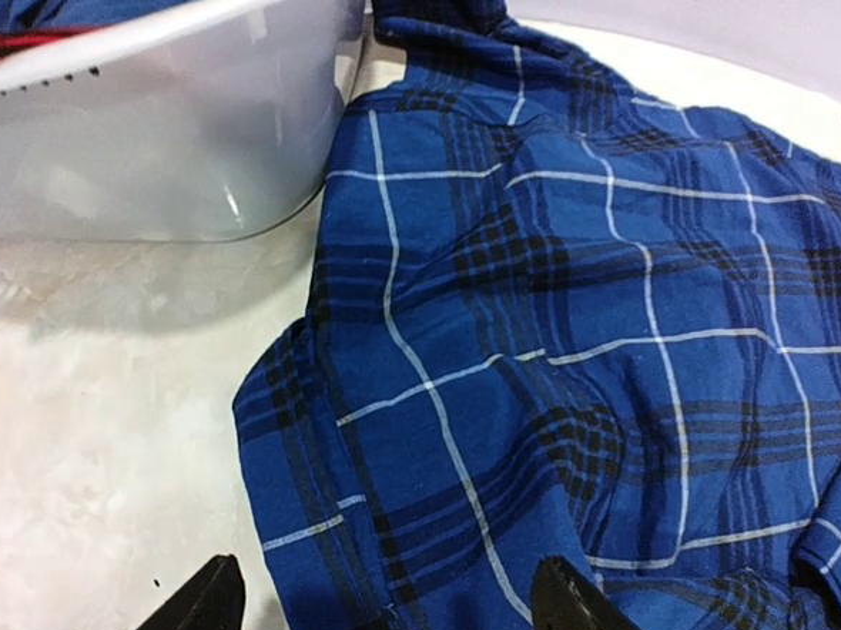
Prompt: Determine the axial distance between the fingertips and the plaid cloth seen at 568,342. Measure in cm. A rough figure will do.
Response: approximately 13 cm

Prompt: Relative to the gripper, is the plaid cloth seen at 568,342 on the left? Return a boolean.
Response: false

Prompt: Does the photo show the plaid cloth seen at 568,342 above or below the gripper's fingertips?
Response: above

